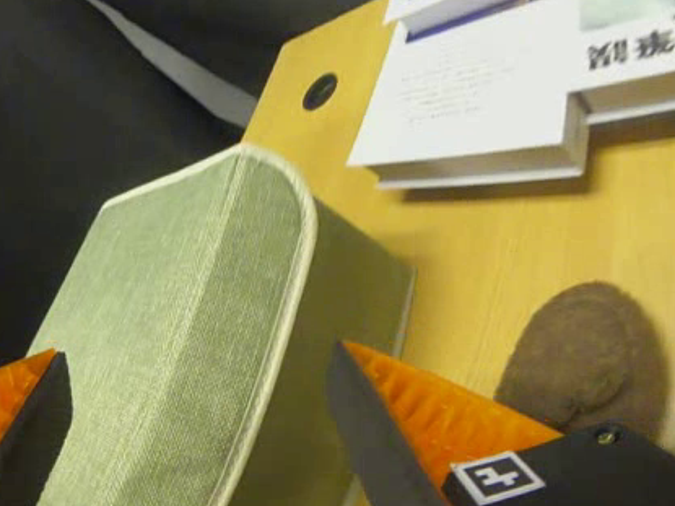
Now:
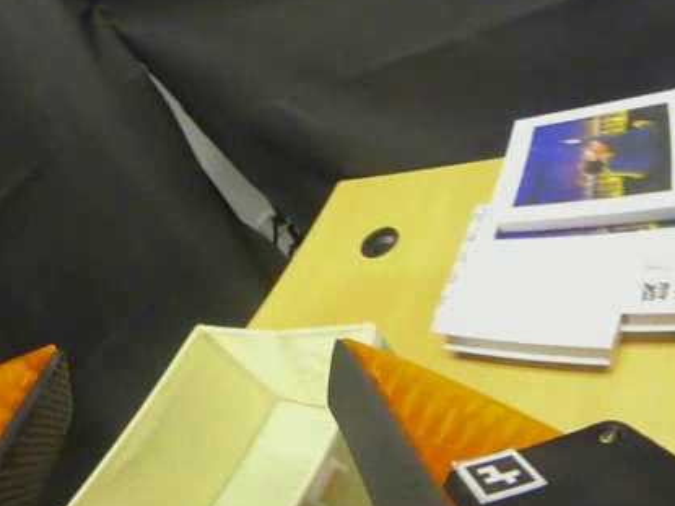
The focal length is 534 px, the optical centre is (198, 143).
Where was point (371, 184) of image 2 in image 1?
[310, 37]
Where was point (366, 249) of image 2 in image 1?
[309, 102]
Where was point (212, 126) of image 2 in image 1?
[154, 24]
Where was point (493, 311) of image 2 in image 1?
[421, 132]
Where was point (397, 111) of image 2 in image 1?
out of view
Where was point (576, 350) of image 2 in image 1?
[527, 156]
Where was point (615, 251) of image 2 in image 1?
[545, 17]
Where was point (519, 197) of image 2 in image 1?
out of view
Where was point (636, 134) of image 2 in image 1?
out of view
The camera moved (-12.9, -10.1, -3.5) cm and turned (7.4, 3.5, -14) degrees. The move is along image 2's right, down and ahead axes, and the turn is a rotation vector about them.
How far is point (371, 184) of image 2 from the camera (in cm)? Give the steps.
Match in image 1: (310, 37)
Lens distortion: too large to triangulate
Depth by eye ≈ 81.6 cm
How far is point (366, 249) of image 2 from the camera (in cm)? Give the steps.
Match in image 1: (309, 102)
Lens distortion: too large to triangulate
Depth by eye ≈ 67.9 cm
